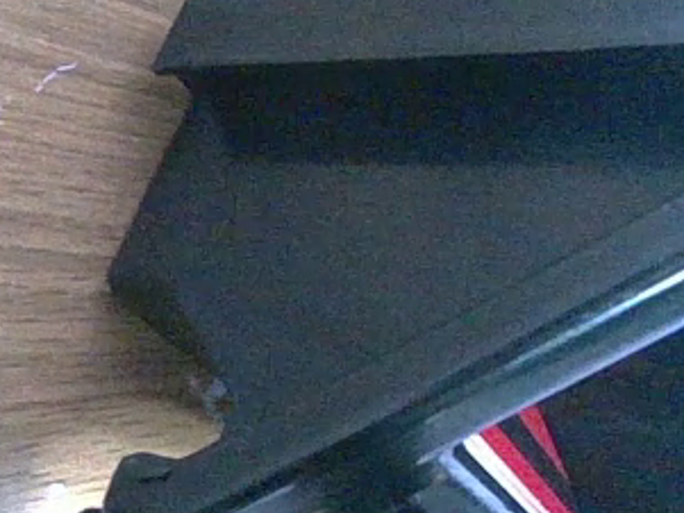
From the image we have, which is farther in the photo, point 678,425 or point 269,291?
point 678,425

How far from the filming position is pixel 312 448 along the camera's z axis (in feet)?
0.260

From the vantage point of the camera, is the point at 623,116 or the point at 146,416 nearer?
the point at 623,116

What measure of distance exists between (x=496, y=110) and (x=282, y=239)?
0.026 m

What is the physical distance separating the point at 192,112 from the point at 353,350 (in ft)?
0.153

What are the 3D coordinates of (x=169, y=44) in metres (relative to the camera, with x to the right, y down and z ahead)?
(-0.022, -0.027, 0.110)

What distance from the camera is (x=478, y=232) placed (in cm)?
8.5

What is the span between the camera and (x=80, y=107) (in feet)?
0.332

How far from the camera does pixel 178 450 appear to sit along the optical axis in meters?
0.122

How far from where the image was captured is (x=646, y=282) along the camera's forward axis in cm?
7.4

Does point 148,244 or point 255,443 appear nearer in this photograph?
point 255,443

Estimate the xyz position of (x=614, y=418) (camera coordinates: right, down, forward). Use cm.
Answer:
(5.0, 3.0, 17.2)

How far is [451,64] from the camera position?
0.302ft

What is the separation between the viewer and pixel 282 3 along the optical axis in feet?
0.345

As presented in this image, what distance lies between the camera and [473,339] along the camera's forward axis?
0.253ft

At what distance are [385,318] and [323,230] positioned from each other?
1.4cm

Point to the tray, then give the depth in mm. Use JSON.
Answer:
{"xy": [498, 212], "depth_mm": 85}

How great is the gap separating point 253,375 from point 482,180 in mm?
29
